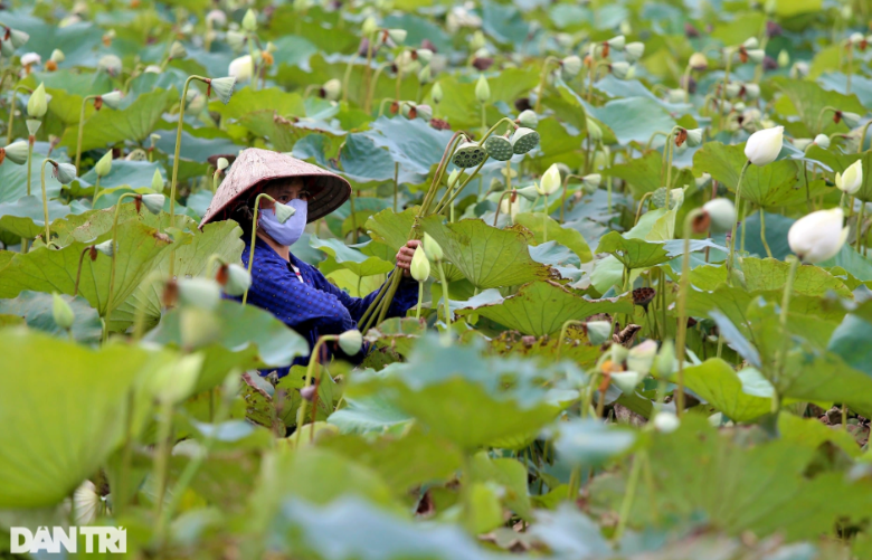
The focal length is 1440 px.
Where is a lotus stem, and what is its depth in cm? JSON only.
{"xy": [682, 309], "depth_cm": 295.8}
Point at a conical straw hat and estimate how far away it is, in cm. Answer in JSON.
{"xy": [275, 169], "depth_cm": 402.5}
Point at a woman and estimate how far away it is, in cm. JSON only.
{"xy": [276, 241], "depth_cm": 411.2}
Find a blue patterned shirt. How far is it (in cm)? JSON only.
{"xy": [312, 300], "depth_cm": 397.7}
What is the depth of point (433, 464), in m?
2.818
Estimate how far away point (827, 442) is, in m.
3.049
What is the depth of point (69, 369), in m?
2.679
